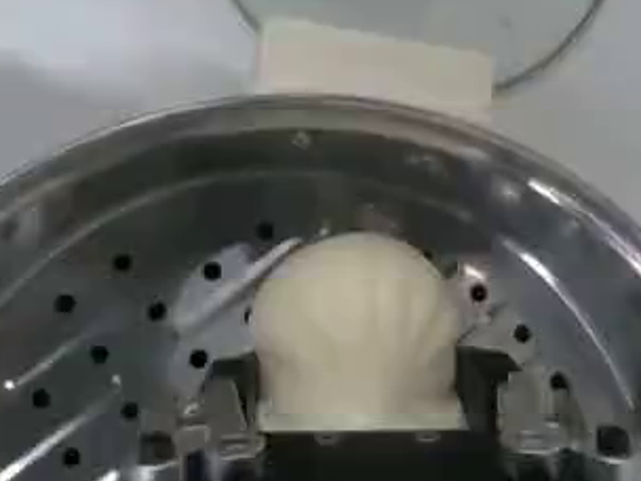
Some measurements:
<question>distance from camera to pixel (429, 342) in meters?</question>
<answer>0.212 metres.</answer>
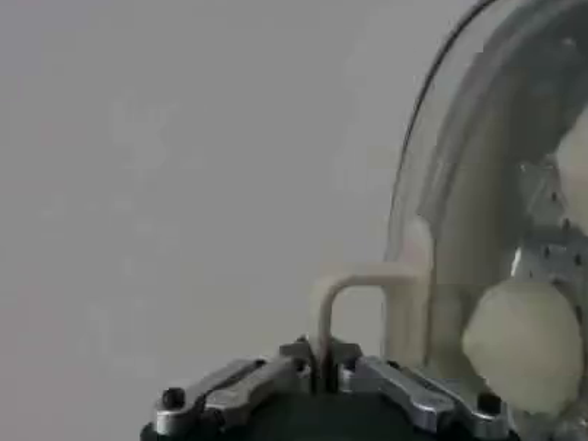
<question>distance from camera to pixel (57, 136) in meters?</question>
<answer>0.487 metres.</answer>
